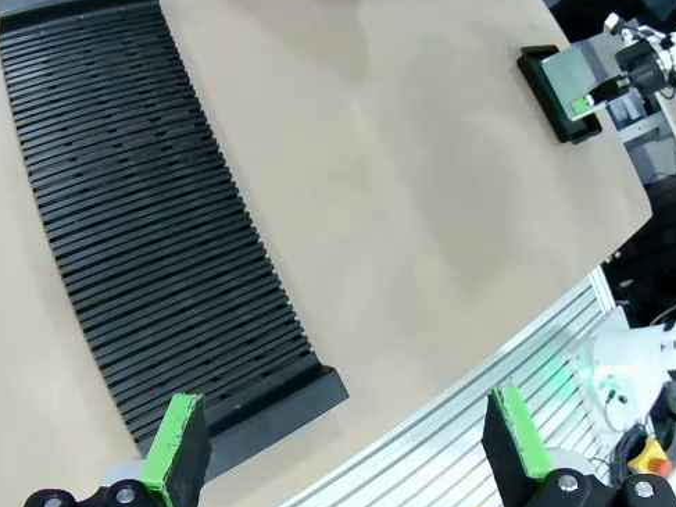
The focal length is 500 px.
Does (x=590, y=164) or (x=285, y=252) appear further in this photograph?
(x=590, y=164)

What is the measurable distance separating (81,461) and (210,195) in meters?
0.254

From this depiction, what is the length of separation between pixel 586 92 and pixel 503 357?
1.595ft

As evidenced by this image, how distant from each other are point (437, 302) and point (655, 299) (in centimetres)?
233.6

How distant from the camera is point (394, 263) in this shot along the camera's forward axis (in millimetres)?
547

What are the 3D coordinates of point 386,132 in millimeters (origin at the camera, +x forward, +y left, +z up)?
(593, -58, 145)

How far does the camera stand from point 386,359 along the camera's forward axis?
50.8cm

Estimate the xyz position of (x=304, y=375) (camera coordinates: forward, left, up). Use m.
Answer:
(0.429, 0.029, -0.106)

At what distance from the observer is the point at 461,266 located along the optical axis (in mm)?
595

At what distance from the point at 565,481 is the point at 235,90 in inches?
19.50

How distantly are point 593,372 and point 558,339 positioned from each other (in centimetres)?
10.3

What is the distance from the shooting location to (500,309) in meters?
0.609

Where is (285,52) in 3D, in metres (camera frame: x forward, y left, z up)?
(0.553, 0.062, 0.234)

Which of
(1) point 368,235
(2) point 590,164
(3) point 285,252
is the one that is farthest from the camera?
(2) point 590,164

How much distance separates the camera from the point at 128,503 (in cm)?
8.8

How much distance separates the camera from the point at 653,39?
678 mm

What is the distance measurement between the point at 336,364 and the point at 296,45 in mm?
367

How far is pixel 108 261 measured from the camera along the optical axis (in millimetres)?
380

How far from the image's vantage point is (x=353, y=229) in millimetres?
530

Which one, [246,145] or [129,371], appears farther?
[246,145]

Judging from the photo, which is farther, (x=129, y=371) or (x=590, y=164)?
(x=590, y=164)

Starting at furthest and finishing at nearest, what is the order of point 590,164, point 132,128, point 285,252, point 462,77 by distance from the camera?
point 590,164 > point 462,77 > point 285,252 > point 132,128

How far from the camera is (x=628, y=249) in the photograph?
75.09 inches
